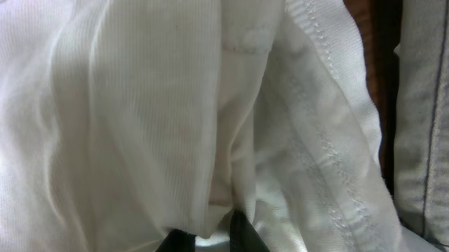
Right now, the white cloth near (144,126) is 4.7 centimeters from the gripper tips.
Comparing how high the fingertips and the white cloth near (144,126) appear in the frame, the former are lower.
